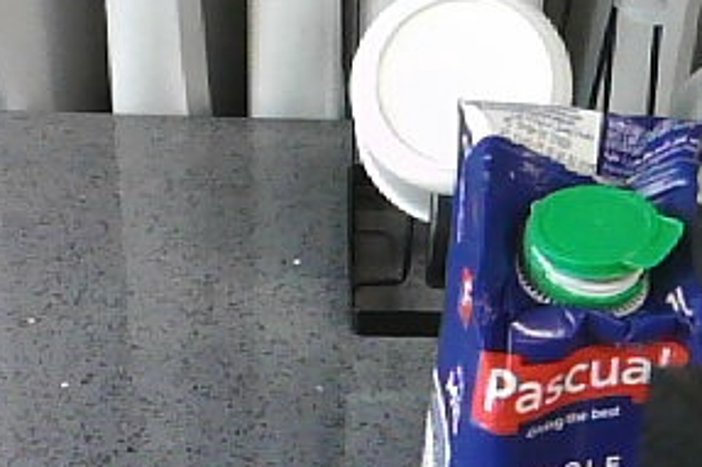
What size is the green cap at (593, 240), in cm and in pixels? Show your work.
Physical size ≈ 3.2 cm
Edges: (554, 300), (627, 190)
Size in the image = √((627 − 554)² + (300 − 190)²) = 132 px
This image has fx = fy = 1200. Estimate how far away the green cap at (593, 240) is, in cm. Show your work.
Depth = focal length × physical size / size in the image = 1200 × 3.2 / 132 = 29.1 cm
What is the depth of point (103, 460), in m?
0.476
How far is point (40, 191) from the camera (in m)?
0.643
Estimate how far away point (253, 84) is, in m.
0.715
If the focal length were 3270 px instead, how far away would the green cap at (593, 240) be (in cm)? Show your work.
Depth = focal length × physical size / size in the image = 3270 × 3.2 / 132 = 79.3 cm
